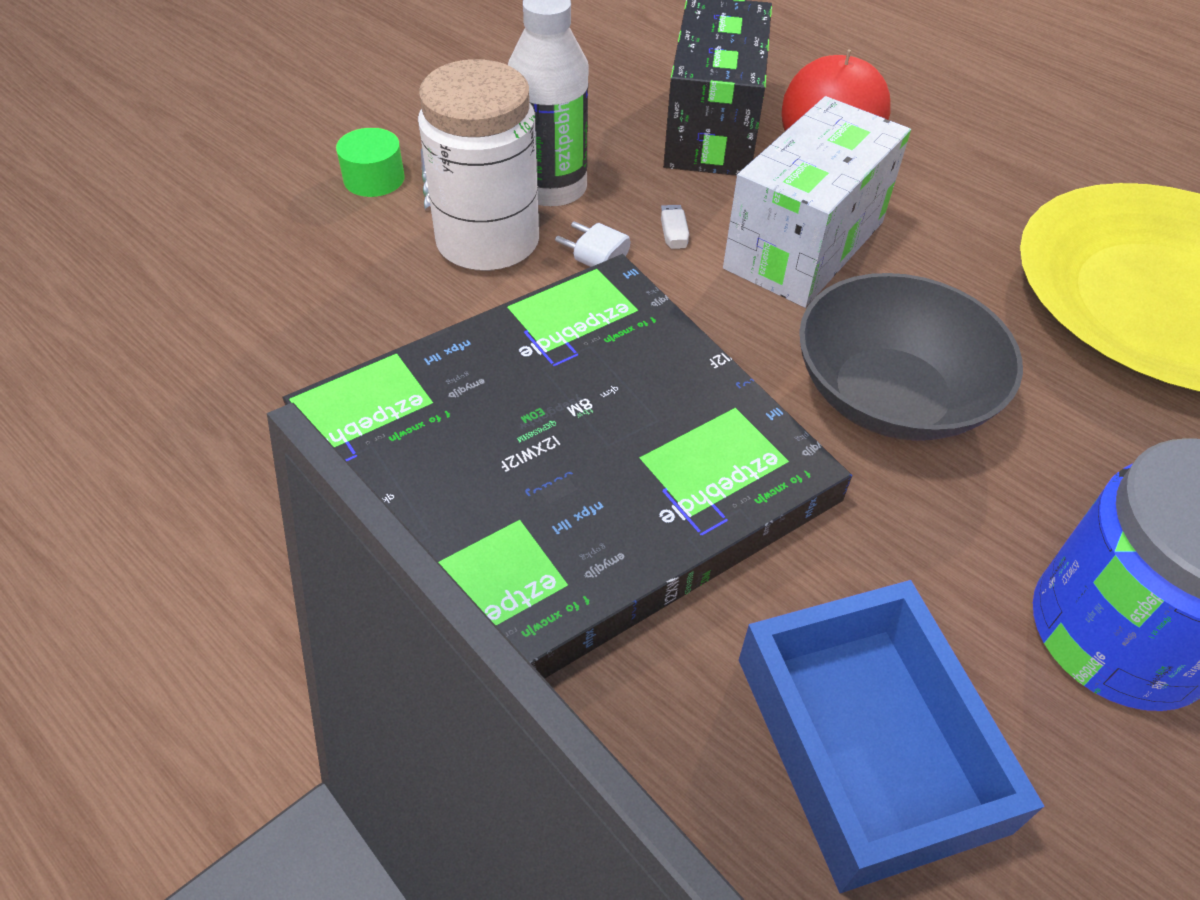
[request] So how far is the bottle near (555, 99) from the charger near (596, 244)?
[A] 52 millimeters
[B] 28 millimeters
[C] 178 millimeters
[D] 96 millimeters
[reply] [D]
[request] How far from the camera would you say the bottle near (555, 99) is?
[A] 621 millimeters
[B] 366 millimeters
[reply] [A]
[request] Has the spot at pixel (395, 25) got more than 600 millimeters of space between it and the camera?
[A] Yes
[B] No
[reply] [A]
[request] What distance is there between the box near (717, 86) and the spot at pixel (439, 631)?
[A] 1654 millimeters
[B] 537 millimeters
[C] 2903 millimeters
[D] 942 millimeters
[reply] [B]
